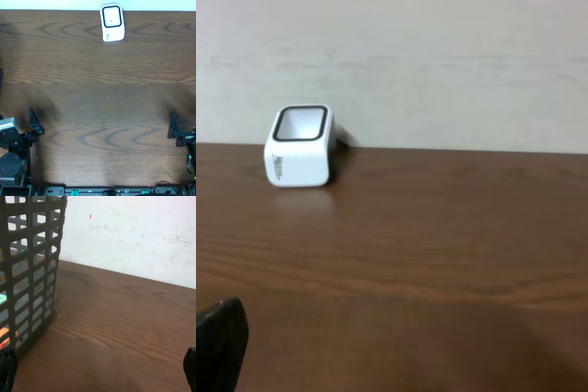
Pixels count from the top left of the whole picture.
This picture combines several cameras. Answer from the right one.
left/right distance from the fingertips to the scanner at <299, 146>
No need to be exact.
16 cm to the left

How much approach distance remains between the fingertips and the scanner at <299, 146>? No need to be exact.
38 cm

